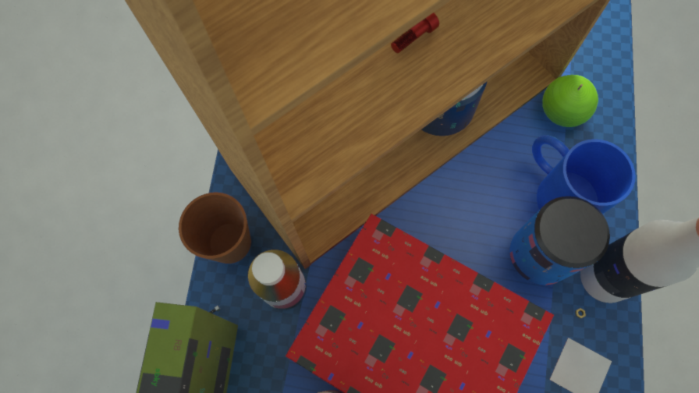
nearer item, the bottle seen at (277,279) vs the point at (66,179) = The bottle seen at (277,279)
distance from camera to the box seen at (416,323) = 58.7 cm
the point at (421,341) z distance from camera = 58.1 cm
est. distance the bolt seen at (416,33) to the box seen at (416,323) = 28.8 cm
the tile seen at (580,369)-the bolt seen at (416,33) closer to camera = The bolt
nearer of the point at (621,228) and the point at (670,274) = The point at (670,274)
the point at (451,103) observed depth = 51.7 cm
